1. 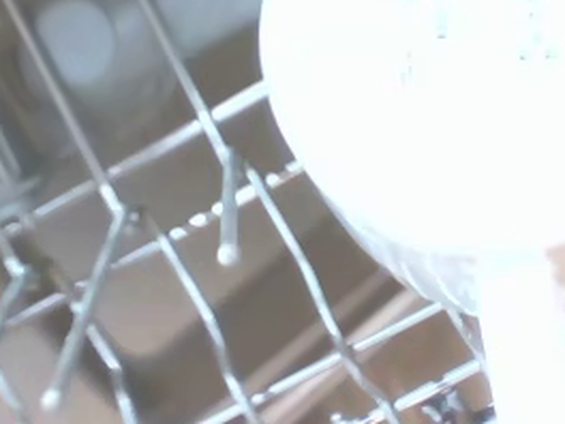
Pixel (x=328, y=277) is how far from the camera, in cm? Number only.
37.9

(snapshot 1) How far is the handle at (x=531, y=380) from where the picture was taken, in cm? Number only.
25.8

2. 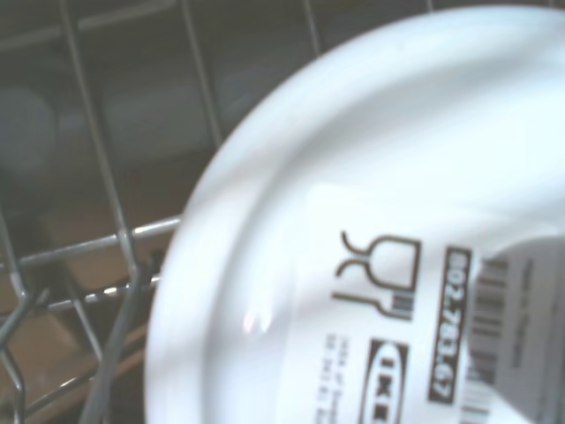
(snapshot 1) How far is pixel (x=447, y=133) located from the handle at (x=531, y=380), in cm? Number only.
5.4

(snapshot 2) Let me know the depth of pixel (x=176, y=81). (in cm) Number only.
15.8

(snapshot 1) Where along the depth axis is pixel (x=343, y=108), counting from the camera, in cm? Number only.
25.2

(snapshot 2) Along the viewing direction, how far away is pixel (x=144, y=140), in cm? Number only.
16.1

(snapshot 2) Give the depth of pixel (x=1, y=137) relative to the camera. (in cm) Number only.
15.6

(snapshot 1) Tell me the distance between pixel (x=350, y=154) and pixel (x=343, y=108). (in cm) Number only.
0.9

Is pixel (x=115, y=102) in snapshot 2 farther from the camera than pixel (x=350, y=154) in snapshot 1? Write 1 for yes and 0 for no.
0

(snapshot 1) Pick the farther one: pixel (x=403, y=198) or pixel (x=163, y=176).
pixel (x=163, y=176)

